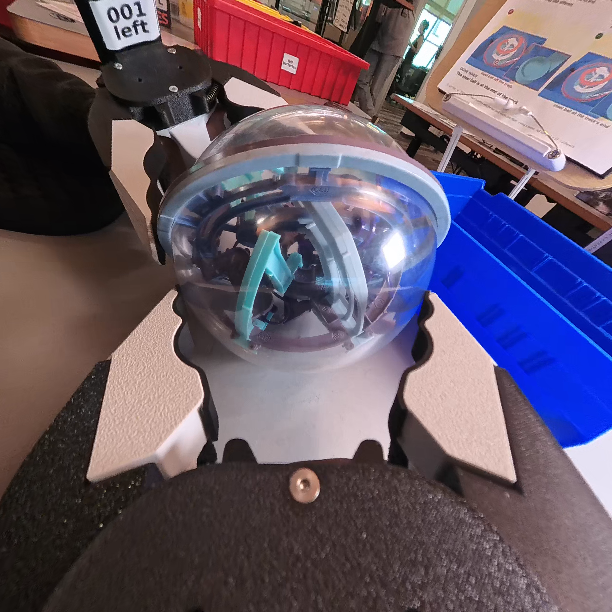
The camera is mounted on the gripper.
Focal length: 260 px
camera to the ball at 298,238 longer than camera to the red bin at 274,43? Reply YES or NO.
NO
Compared with pixel 597,356, is pixel 414,444 farther from the camera? Reply YES or NO.
NO
Tell me how far it is between pixel 138,465 and the ball at 298,238.
roughly 0.090 m
How far is pixel 452,423 away from the red bin at 274,43?
Approximately 0.828 m.
In this photo, does pixel 138,465 lie less than 0.1 m from the point the shot was taken from? Reply YES or NO.
YES
I want to know how far pixel 500,306 is from the camera.
I'd estimate 0.214 m.
What's the as-the-crow-flies distance from pixel 238,344 to pixel 597,356?
Approximately 0.228 m.
Checking: how far is pixel 452,423 from my camera right now?
0.065 m or so.
